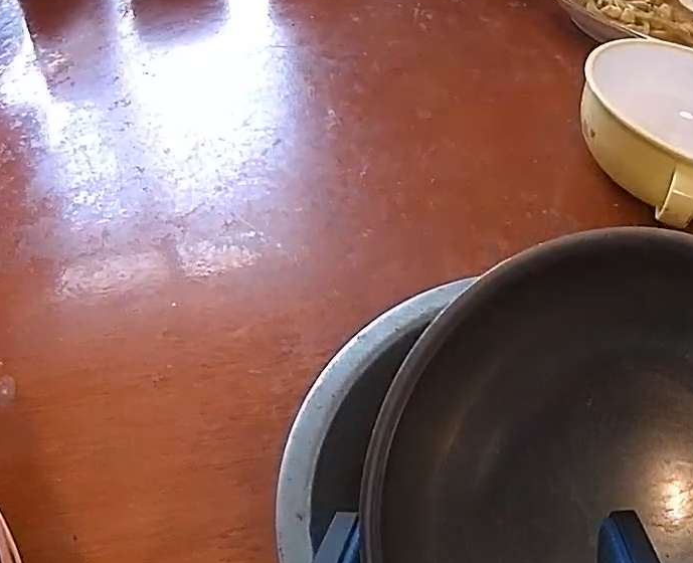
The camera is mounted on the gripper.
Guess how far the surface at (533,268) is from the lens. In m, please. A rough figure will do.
0.12

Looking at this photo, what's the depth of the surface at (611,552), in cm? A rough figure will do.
10

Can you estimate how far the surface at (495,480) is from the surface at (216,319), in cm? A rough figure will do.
14

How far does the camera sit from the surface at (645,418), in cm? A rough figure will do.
13

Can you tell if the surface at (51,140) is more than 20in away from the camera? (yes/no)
No.

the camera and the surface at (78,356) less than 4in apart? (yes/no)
No.

